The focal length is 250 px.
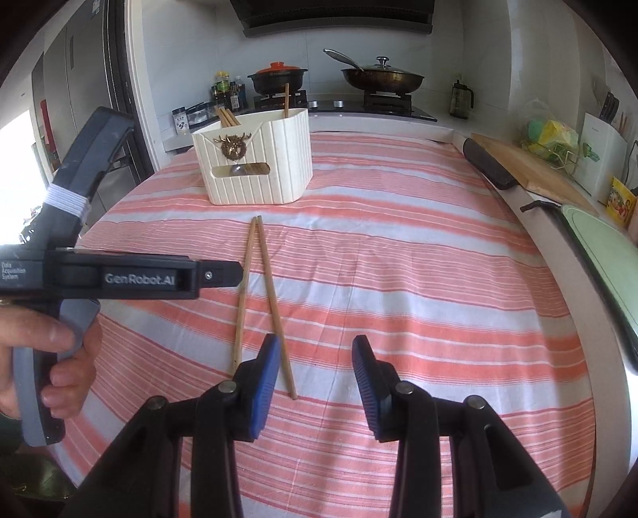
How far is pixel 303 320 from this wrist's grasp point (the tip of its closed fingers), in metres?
0.075

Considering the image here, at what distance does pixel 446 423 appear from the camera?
6.5 cm

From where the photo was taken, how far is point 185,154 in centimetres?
65.8

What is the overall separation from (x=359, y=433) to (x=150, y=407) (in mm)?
125

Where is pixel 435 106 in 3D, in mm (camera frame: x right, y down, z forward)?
(600, -836, 892)

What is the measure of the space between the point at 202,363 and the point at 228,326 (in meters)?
0.042

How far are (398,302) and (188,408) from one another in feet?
0.601

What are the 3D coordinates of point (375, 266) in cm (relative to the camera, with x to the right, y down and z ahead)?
(6.1, -0.9, 24.3)

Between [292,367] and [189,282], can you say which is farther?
[292,367]

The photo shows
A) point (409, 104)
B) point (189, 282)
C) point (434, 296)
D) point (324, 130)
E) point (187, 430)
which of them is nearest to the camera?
point (187, 430)

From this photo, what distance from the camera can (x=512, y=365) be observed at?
14.6cm

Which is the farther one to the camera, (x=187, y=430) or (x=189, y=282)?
(x=189, y=282)

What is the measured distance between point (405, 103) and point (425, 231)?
2.418 ft

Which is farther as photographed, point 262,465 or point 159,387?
point 159,387

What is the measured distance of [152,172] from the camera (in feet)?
2.480

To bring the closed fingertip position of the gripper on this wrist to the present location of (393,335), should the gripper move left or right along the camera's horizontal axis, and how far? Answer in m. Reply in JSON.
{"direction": "right", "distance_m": 0.062}

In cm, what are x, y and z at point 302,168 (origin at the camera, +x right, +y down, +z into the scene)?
(-1.8, -15.8, 33.7)

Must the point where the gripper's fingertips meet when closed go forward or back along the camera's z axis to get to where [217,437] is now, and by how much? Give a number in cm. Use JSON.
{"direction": "back", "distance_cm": 7.5}

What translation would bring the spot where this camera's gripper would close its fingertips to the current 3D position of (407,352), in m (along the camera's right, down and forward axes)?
(0.070, 0.023, 0.042)

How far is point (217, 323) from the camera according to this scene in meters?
0.204

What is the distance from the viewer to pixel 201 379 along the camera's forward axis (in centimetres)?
16.6

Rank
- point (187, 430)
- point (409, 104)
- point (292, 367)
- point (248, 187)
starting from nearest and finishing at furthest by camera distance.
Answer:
point (187, 430) → point (292, 367) → point (248, 187) → point (409, 104)

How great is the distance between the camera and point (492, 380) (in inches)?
5.64

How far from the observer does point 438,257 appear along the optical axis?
24.3cm

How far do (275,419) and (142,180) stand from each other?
106.3 cm

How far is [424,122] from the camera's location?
1.908 feet

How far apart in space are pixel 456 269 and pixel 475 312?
56 mm
